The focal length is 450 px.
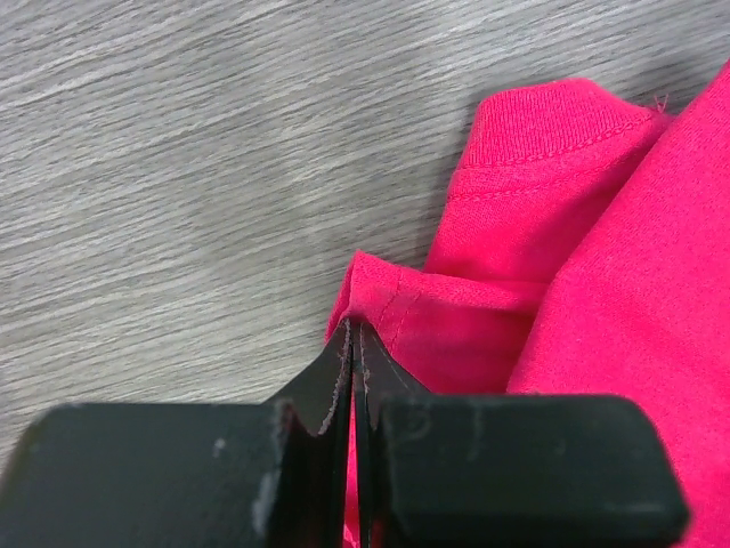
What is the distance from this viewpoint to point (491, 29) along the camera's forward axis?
0.129 meters

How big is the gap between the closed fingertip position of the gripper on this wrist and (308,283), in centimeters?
2.2

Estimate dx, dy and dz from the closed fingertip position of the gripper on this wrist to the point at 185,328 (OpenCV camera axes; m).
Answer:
(-0.060, 0.000, 0.007)

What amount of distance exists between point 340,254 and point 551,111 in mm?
74

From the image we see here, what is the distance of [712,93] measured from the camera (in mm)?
111

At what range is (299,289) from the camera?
0.494 ft

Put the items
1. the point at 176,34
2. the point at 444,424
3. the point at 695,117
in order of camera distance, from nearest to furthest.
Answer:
the point at 444,424 → the point at 695,117 → the point at 176,34

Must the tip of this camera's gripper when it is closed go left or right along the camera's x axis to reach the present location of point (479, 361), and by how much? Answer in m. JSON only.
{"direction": "right", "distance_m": 0.039}

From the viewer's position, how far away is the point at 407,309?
5.44 inches

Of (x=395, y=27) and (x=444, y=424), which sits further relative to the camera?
(x=395, y=27)

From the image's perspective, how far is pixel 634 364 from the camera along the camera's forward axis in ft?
0.419

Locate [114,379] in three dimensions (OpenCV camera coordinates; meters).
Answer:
(-0.092, 0.038, 0.162)

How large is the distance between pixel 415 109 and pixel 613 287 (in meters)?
0.076

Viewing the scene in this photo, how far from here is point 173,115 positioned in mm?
138

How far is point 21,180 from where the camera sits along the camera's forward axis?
145mm

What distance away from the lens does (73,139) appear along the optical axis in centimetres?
14.1

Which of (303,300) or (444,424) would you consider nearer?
(444,424)

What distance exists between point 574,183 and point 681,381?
0.066 metres

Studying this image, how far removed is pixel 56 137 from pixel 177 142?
3.9 centimetres

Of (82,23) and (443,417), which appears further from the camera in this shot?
(82,23)

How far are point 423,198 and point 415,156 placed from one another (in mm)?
13

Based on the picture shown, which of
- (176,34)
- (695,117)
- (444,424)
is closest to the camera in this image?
(444,424)

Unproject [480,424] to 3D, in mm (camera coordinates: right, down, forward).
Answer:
(9, 11, 34)

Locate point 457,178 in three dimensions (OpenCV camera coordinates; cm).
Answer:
(2.6, -2.8, 12.7)

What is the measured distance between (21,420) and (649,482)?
0.208 meters

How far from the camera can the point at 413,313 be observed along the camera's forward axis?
0.138m
